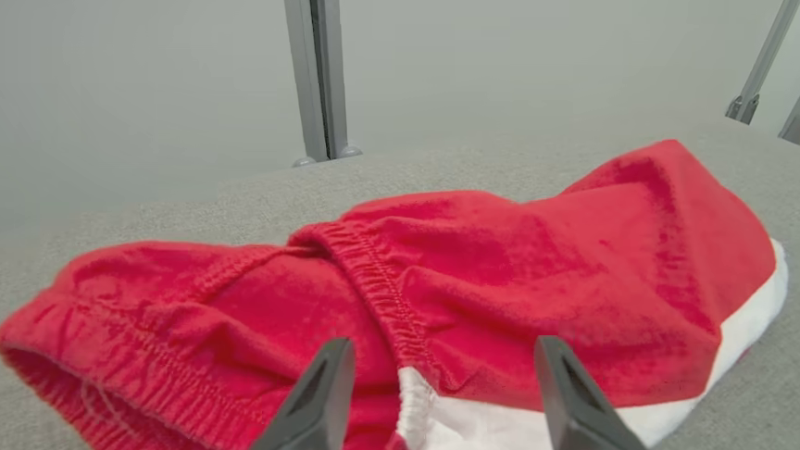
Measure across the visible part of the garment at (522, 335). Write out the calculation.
Real size ~ 28.3 cm
Edges: (67, 422), (787, 285)
Size in the image = sqrt((787 - 67)**2 + (422 - 285)**2) = 733 px
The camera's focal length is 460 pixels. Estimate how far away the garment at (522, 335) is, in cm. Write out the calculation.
Depth = focal length * real size / size in the image = 460 * 28.3 / 733 = 17.8 cm
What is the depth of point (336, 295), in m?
0.15
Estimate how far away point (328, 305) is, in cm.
14.7
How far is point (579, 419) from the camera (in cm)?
7.9
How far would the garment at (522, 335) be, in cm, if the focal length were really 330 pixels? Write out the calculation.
Depth = focal length * real size / size in the image = 330 * 28.3 / 733 = 12.7 cm
